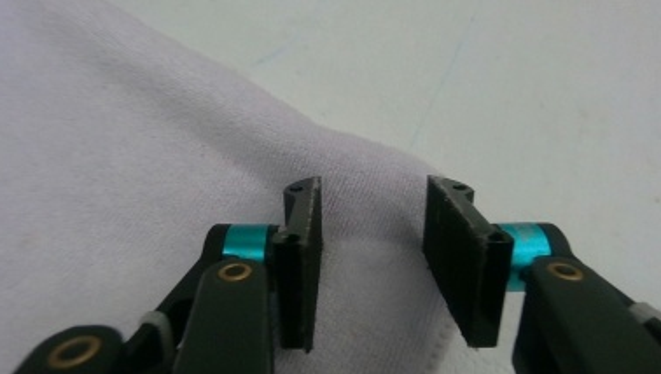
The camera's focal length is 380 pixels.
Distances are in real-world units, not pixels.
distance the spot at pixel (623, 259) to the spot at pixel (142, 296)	165 mm
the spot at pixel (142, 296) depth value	119 mm
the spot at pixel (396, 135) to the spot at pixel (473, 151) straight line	32 mm
